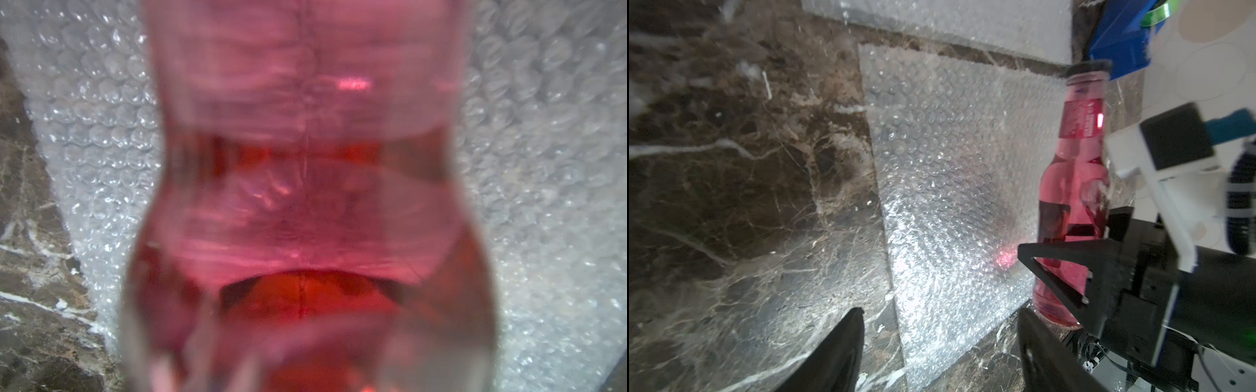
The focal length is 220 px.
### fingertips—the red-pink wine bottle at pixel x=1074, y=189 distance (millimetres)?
Roughly 151mm

